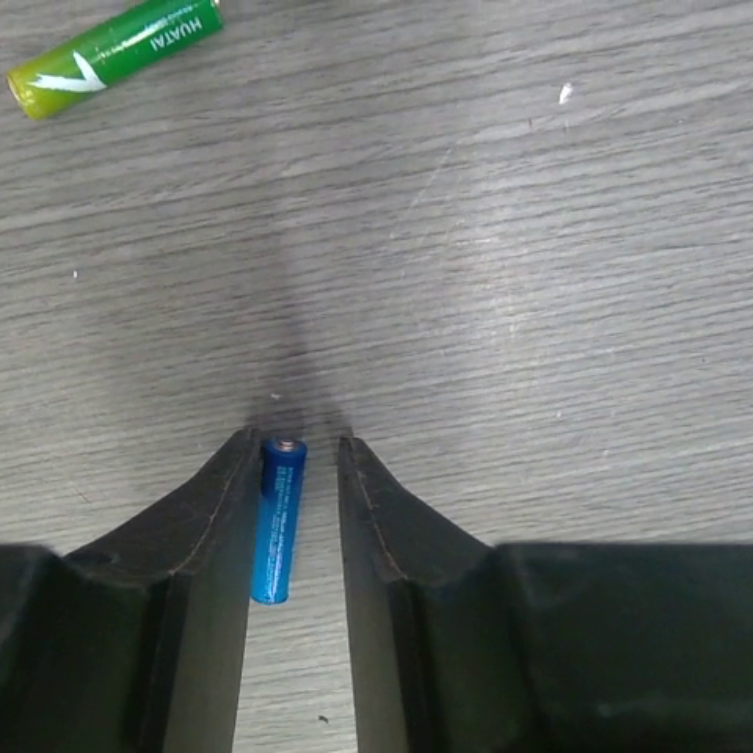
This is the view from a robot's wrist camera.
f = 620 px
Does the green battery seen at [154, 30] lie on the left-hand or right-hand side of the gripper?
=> Left
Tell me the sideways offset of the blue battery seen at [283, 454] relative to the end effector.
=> 0.003 metres to the left
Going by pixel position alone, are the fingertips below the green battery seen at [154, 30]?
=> Yes
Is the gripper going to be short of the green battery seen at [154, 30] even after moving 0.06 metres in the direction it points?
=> No
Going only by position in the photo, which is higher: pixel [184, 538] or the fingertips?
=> The fingertips
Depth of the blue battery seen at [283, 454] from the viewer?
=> 0.146 metres
